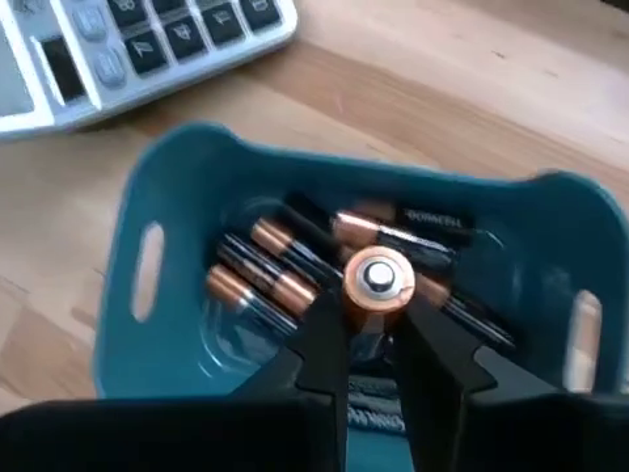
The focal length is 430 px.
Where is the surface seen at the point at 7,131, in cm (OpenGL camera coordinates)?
(-11.9, 4.0, -16.9)

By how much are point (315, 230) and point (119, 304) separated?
0.075 meters

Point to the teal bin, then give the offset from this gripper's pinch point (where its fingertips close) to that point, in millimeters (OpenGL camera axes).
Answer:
(169, 197), offset (-67, 33, -43)

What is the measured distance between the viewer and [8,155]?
0.211 metres

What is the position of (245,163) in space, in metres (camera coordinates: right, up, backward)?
(-0.024, 0.026, -0.155)

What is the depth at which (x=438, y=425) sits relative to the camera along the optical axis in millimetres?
69

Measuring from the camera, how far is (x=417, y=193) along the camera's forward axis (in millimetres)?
157

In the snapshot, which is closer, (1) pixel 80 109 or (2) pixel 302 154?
(2) pixel 302 154

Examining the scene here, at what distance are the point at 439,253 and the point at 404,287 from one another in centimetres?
8.4

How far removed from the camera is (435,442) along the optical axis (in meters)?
0.071

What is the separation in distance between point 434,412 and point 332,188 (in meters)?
0.111

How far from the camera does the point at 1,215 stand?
20.9cm

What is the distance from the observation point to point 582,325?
17.1cm

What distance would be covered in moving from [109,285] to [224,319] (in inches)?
2.25

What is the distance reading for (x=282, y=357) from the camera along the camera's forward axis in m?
0.071

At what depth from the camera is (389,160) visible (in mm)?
188

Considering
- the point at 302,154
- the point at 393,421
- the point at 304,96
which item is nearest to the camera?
the point at 302,154
